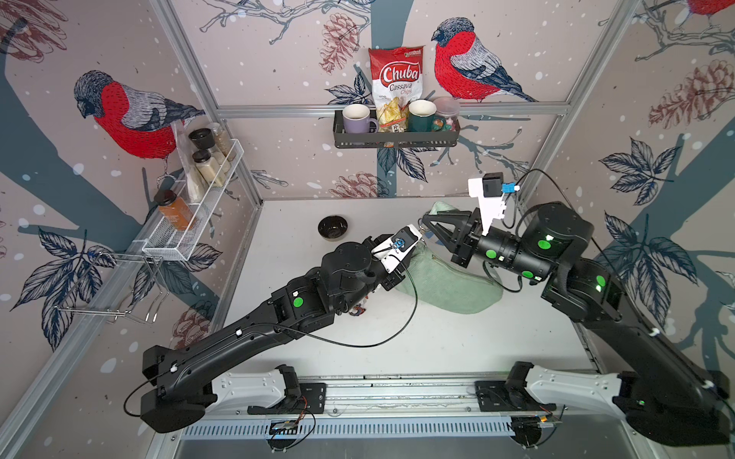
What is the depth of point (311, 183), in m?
1.227
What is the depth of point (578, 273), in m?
0.397
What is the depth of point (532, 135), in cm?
107.9
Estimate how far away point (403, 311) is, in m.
0.906
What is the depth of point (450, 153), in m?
1.149
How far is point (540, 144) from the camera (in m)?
1.094
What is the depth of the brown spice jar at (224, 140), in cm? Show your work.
Endpoints: (214, 122), (233, 158)
Actual size ≈ 12.0 cm
Size in pixels = √((233 − 214)² + (158 − 122)²) = 41 px
Focal length ≈ 280 px
Depth = focal length × actual size ÷ size in pixels = 280 × 12.0 ÷ 41 = 82.0 cm
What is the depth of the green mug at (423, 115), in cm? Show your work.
Endpoints: (407, 115), (439, 115)
Actual size ≈ 9.9 cm
Size in pixels = 439 − 407 = 32 px
Depth = focal length × actual size ÷ size in pixels = 280 × 9.9 ÷ 32 = 86.6 cm
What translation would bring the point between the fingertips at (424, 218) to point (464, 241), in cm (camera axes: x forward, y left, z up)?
-4.1, -5.8, -3.8
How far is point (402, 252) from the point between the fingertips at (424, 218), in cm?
8.2
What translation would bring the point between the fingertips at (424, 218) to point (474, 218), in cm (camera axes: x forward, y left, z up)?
-4.2, -7.5, 0.0
